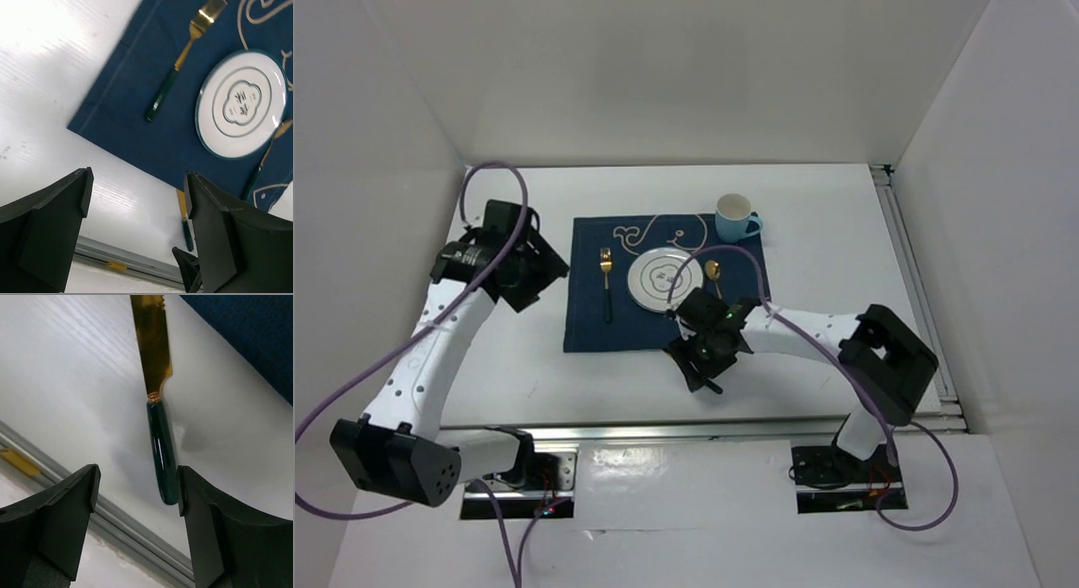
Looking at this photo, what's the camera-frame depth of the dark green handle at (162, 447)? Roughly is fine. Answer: 6 inches
